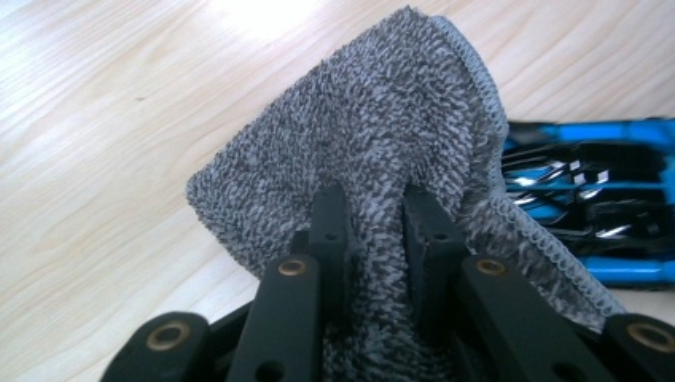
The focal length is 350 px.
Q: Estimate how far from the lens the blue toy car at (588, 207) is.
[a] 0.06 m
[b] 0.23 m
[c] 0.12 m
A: [c]
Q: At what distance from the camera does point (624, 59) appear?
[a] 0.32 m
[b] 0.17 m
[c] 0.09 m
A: [b]
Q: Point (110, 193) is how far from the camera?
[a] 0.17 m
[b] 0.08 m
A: [a]
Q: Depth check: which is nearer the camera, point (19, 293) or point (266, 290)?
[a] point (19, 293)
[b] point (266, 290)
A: [b]
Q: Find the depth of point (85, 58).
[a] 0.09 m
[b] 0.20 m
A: [b]
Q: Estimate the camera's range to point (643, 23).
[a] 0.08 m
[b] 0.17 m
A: [b]
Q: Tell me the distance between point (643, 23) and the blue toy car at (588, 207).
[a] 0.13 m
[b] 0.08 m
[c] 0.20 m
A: [a]
